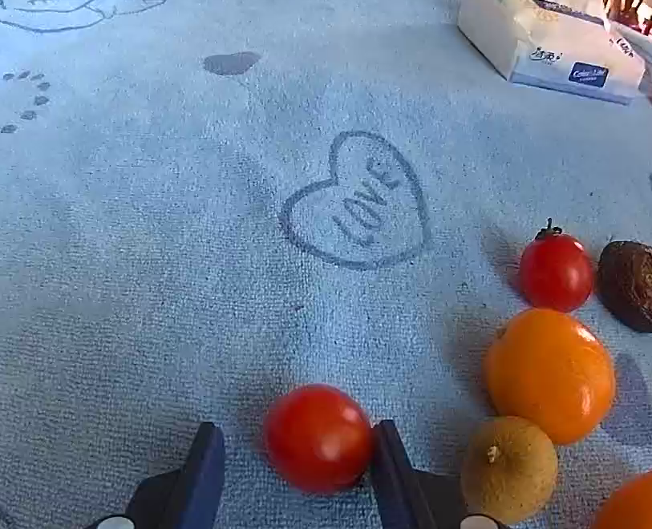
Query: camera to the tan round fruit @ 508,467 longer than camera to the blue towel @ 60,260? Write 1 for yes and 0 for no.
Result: 0
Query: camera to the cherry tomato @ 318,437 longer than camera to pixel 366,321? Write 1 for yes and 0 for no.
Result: 0
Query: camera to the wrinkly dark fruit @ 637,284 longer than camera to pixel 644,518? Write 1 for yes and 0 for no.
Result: 1
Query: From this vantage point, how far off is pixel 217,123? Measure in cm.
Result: 21.4 cm
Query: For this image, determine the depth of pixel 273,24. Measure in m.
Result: 0.300 m
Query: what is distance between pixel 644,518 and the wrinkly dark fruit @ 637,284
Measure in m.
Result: 0.099 m
